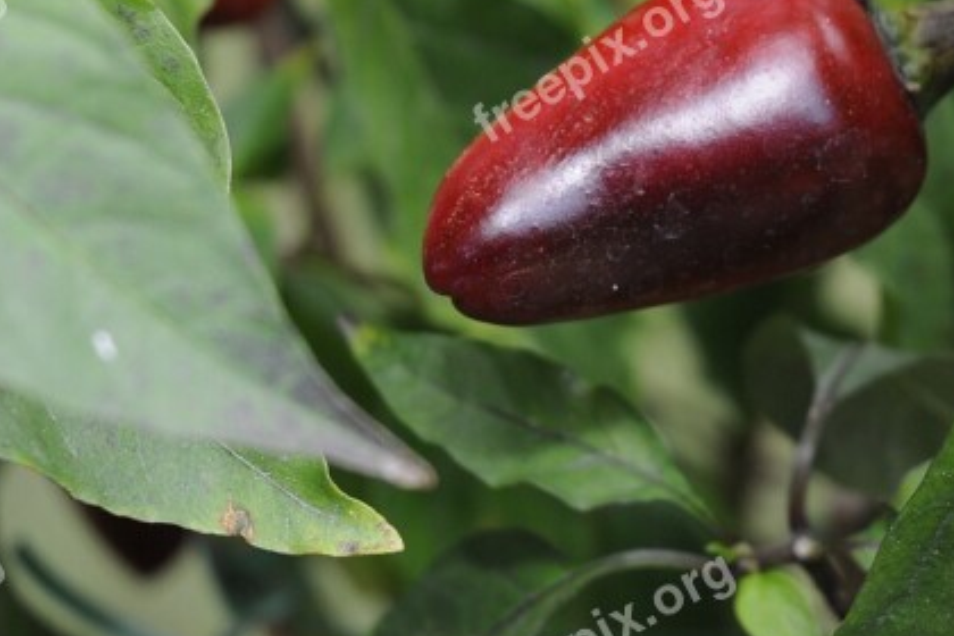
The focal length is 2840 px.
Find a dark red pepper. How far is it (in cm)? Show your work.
Position in the image: (682, 155)
Edge pixels: (423, 264), (891, 64)
Apparent span = sqrt((891 - 423)^2 + (264 - 64)^2) = 509 px
Physical span ≈ 3.9 cm
Distance from the camera = focal length * physical span / apparent span = 2840 * 3.9 / 509 = 21.8 cm
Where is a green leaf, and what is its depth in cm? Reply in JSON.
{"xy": [91, 444], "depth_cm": 21.3}
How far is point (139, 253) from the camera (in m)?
0.18
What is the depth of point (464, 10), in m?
0.32
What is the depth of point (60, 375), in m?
0.17
